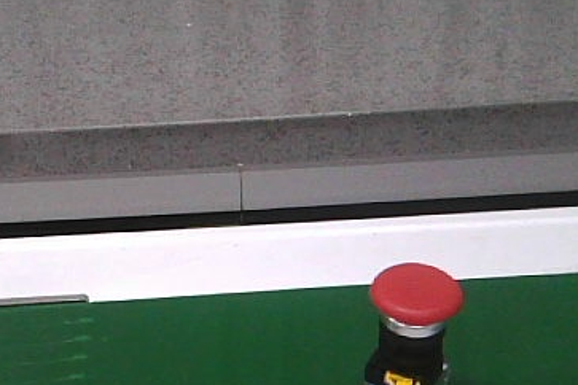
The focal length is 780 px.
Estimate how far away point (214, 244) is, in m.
0.611
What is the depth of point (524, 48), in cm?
62.7
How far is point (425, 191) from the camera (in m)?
0.616
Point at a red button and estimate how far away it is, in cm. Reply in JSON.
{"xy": [414, 293], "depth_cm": 34.0}
